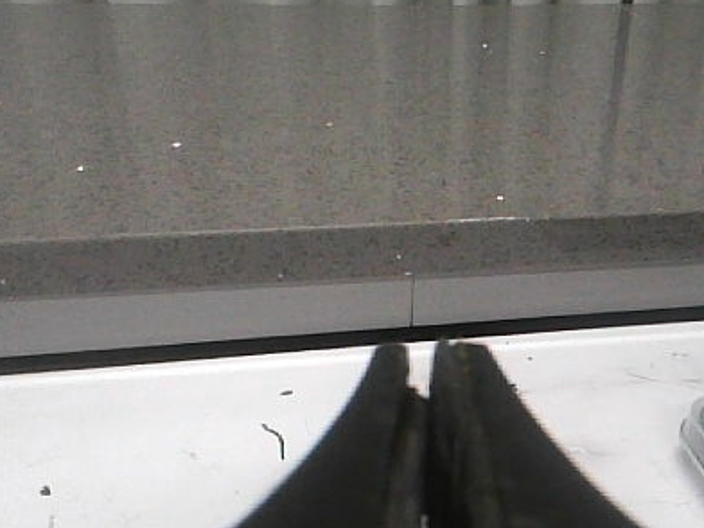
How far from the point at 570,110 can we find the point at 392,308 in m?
0.285

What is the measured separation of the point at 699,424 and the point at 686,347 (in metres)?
0.139

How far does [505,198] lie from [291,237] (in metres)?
0.152

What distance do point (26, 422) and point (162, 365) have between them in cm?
8.8

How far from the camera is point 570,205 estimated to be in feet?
1.958

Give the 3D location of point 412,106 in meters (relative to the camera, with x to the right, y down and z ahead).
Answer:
(0.053, -0.140, 0.776)

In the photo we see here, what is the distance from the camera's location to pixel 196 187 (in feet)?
2.062

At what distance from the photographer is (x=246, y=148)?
692 millimetres

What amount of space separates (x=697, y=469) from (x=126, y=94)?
0.569 m

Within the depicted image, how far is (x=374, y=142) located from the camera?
702 mm

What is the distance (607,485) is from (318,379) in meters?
0.196

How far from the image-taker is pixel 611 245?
59.7 centimetres

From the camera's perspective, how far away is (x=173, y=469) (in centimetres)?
51.9

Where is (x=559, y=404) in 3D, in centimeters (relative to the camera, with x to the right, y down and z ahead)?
(13.2, 9.0, 55.9)

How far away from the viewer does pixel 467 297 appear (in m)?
0.614

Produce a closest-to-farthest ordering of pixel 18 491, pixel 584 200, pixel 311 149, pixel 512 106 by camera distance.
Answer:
pixel 18 491 → pixel 584 200 → pixel 311 149 → pixel 512 106

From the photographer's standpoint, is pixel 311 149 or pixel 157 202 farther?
pixel 311 149

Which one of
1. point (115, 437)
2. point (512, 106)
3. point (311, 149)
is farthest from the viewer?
point (512, 106)

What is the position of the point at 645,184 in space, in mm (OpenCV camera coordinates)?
(214, -58, 625)

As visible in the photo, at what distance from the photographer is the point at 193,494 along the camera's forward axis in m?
0.501

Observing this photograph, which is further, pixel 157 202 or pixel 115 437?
pixel 157 202

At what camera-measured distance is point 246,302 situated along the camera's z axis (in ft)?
1.964

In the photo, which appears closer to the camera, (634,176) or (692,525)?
(692,525)
